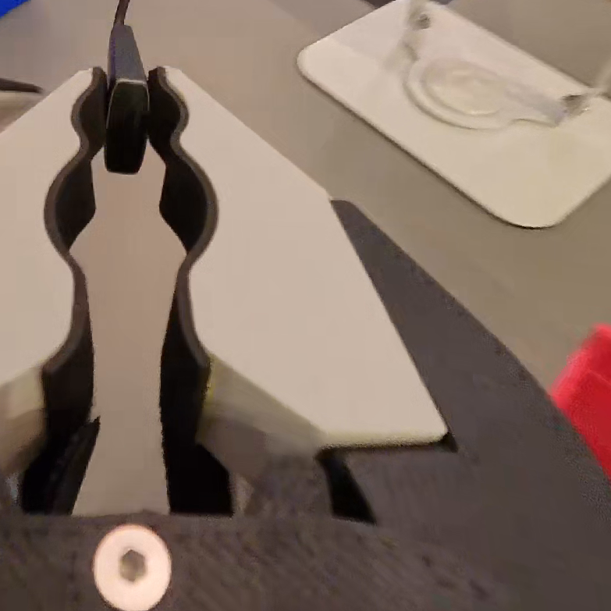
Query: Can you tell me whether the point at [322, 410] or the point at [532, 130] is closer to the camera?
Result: Closer: the point at [322, 410]
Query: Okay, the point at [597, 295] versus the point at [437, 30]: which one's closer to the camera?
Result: That would be the point at [597, 295].
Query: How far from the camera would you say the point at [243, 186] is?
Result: Around 96 mm.
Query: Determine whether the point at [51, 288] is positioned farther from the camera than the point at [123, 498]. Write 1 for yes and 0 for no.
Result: 0
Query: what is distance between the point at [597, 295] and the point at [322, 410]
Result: Best guess: 424 mm.
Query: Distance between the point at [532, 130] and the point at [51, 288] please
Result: 505 mm or so.
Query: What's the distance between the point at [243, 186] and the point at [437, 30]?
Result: About 535 mm apart.
